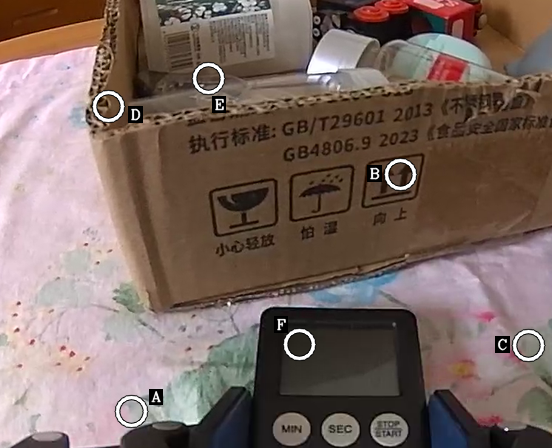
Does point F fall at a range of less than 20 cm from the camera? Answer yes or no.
Yes.
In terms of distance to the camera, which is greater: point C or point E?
point E
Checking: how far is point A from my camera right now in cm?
Roughly 16.1 cm from the viewpoint.
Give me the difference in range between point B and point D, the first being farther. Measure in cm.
Approximately 2.3 cm.
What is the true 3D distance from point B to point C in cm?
Straight line: 7.6 cm.
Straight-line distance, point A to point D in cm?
Roughly 9.1 cm in a straight line.
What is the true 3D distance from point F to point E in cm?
That's roughly 14.5 cm.
